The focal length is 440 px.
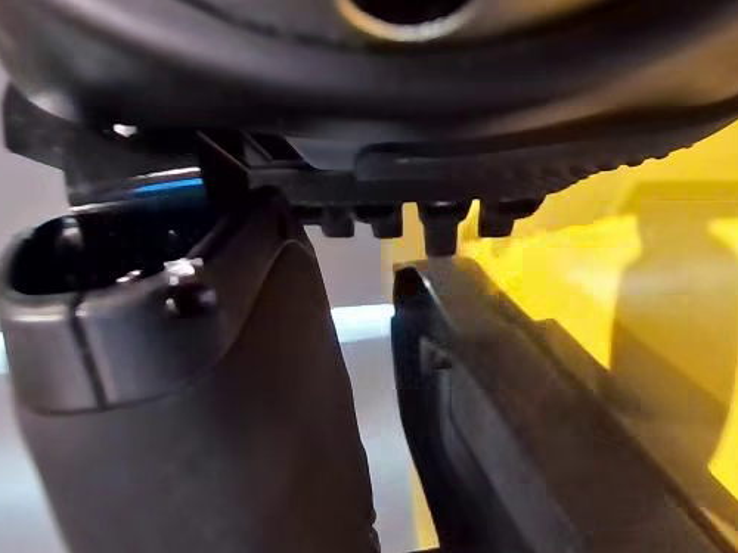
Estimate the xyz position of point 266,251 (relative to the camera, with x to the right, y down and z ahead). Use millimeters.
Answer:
(-15, -4, 64)

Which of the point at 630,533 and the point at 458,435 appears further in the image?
the point at 458,435

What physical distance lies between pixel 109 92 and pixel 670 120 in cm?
7.8

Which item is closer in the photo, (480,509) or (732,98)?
(732,98)

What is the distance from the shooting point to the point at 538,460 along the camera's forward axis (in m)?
0.09

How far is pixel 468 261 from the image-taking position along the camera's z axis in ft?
0.51

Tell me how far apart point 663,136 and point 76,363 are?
0.268ft

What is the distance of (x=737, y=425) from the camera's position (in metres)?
0.10

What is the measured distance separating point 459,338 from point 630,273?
5.1 cm

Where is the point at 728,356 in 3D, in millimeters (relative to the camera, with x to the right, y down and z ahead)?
(83, 19, 103)

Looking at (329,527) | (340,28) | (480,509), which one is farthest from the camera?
(480,509)

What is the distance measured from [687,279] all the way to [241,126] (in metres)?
0.11

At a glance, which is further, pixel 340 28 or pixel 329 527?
pixel 329 527

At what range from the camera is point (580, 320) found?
140 mm

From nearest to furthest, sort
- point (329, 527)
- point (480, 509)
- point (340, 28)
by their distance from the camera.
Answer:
point (340, 28) → point (329, 527) → point (480, 509)

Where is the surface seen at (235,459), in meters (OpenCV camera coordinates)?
(-0.017, 0.024, 0.057)

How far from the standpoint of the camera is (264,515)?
2.43 inches

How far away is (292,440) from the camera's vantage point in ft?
0.22

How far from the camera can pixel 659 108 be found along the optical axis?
61 mm

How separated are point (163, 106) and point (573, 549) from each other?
101mm

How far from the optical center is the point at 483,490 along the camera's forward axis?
10.9 centimetres

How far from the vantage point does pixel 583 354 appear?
0.14 metres
